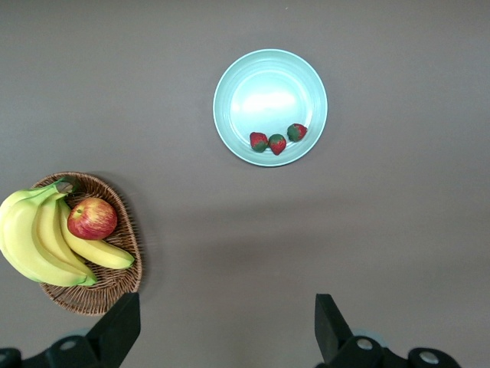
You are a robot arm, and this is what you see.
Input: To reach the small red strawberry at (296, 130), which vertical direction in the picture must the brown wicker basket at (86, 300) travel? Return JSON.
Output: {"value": "up"}
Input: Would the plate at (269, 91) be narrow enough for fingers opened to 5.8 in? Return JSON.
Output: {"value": false}
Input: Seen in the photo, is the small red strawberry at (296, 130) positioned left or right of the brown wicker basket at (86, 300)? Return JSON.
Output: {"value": "right"}
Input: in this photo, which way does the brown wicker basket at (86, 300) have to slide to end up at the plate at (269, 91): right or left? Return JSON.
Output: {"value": "right"}
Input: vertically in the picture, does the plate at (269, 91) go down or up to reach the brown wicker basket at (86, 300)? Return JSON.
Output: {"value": "down"}
